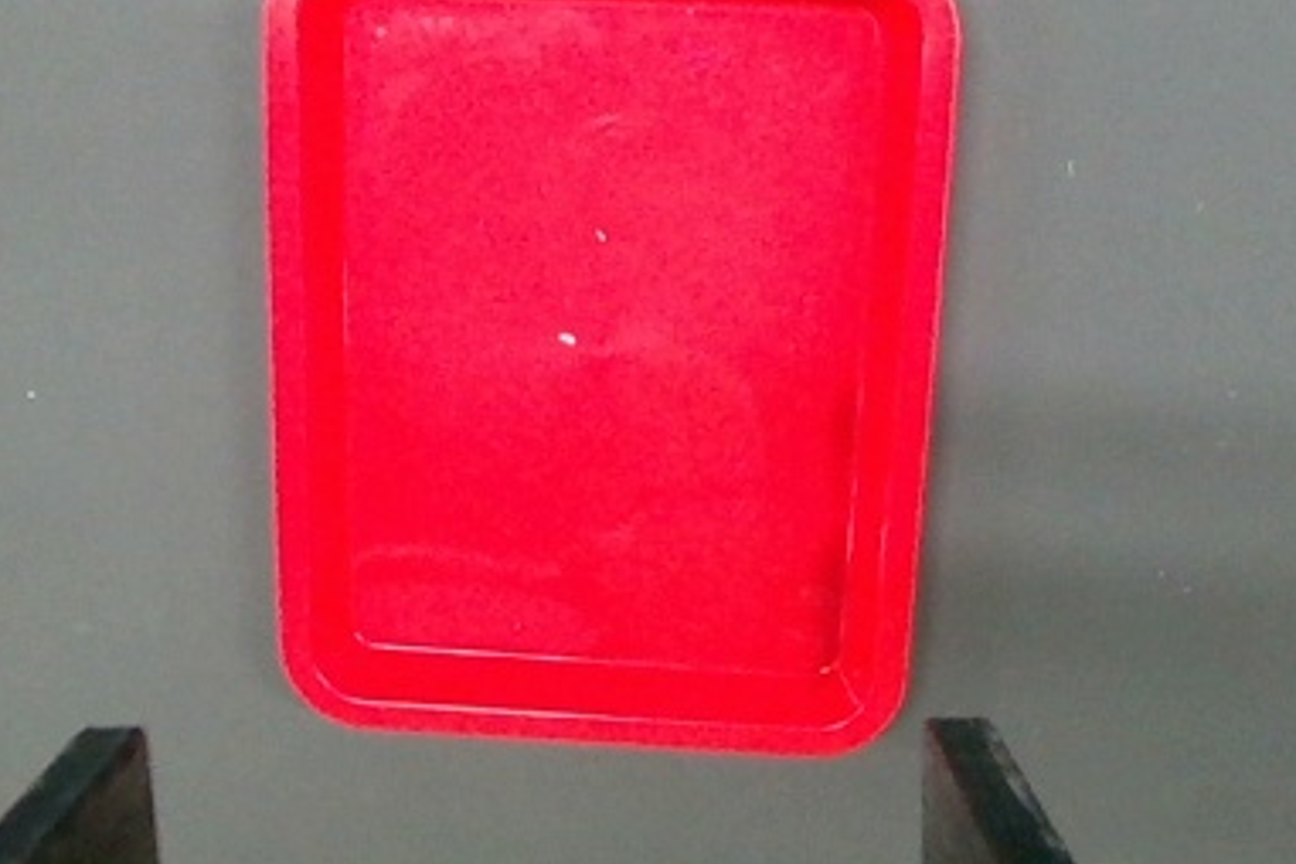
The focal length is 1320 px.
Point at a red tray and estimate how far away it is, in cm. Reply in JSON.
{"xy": [600, 331], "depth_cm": 55.0}
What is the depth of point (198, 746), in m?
0.604
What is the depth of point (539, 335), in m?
0.552
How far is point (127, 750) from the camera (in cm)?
14.4
